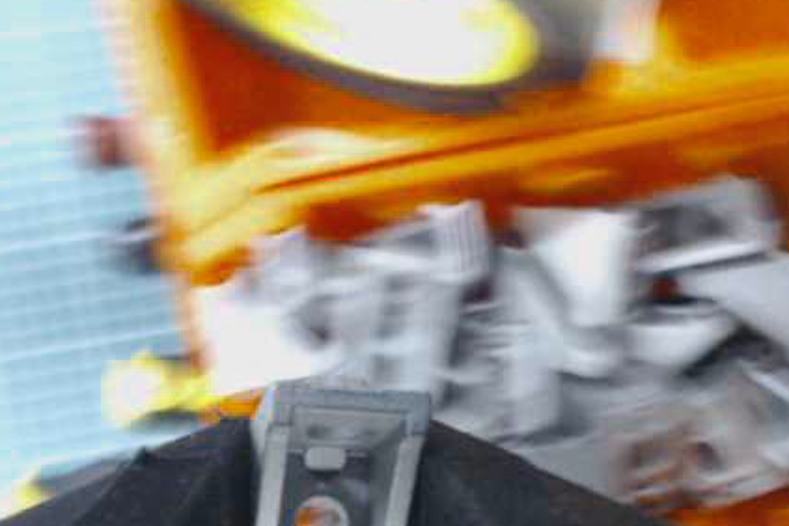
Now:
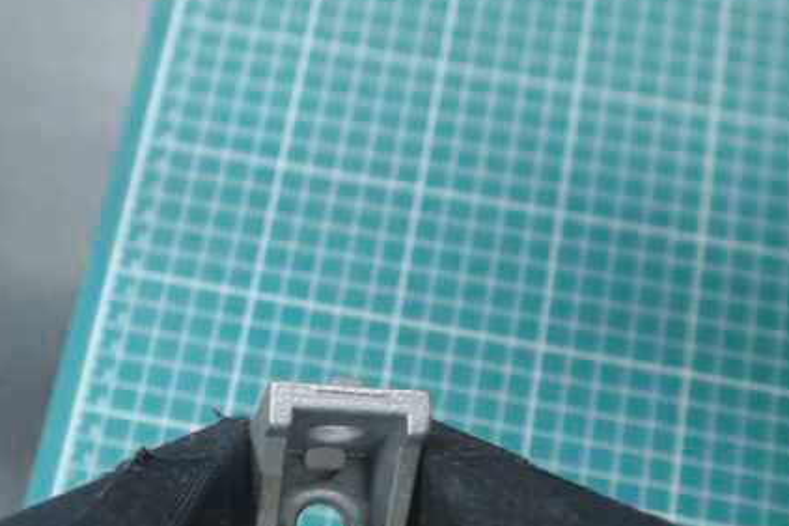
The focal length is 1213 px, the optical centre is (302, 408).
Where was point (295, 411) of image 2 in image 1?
moved
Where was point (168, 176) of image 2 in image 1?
out of view
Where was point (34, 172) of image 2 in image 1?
out of view
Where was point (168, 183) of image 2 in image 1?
out of view
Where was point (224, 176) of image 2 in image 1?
out of view
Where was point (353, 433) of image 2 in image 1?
moved
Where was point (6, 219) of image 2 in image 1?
out of view
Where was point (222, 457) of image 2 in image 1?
on the gripper
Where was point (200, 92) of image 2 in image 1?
out of view
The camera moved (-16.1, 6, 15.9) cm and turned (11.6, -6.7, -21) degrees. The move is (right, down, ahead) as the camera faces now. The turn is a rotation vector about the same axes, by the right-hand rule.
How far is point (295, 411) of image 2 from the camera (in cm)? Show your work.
In image 1: it moved, so can't triangulate
Estimated depth ≈ 14.0 cm
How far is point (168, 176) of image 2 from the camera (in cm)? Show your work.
In image 1: out of view, so can't triangulate
Estimated depth ≈ 41.2 cm
